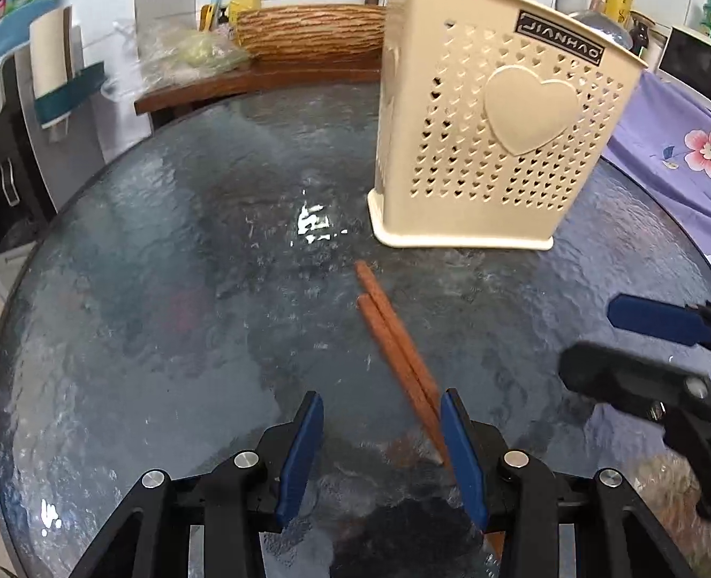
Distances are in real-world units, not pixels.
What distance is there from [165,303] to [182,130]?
0.944 ft

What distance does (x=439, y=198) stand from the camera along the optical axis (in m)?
0.178

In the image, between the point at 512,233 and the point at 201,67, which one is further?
the point at 201,67

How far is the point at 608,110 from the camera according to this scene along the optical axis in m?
0.121

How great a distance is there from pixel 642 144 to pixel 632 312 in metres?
0.749

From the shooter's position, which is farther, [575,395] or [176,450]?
[575,395]

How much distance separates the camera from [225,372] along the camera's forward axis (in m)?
0.142

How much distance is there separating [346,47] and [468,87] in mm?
608

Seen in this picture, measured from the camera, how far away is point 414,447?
12.3 centimetres

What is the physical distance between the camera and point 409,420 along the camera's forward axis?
5.17 inches

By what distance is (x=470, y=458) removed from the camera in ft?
0.250

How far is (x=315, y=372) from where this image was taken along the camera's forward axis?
14.5cm

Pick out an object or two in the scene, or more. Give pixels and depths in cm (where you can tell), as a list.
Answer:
- glass table [169,284]
- cream holder [501,133]: 14.1 cm

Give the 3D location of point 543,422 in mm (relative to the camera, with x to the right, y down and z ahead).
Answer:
(90, 63, 129)

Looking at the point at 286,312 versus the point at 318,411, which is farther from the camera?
the point at 286,312

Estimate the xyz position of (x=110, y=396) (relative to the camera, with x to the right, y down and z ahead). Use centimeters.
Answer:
(-12.7, 5.1, 12.7)

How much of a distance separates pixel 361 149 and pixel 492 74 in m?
0.189

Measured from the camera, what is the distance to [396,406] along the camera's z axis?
13.5 centimetres
